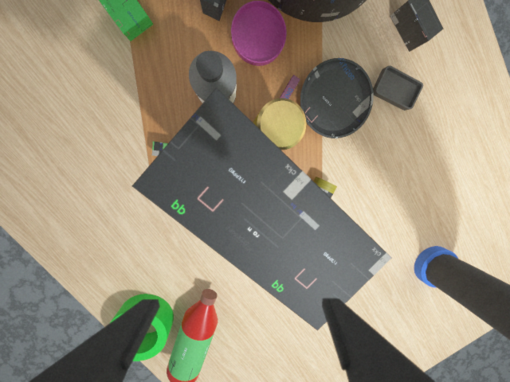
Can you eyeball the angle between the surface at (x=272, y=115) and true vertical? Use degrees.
90
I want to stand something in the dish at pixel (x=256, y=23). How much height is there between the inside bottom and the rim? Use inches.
0.4
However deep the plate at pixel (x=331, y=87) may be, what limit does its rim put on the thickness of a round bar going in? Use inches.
5.0
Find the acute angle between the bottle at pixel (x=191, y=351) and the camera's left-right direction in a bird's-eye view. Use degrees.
71
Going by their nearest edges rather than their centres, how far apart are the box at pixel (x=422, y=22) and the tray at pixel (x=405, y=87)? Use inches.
1.7
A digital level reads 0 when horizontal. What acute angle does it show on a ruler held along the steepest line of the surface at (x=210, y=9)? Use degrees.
90
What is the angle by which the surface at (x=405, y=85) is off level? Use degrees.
1
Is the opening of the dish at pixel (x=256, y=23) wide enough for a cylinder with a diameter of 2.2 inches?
Yes
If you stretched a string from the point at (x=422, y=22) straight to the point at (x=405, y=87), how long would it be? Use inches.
3.9
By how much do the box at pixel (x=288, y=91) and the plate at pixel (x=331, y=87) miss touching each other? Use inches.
0.3
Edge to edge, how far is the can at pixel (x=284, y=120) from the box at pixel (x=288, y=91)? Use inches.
0.6
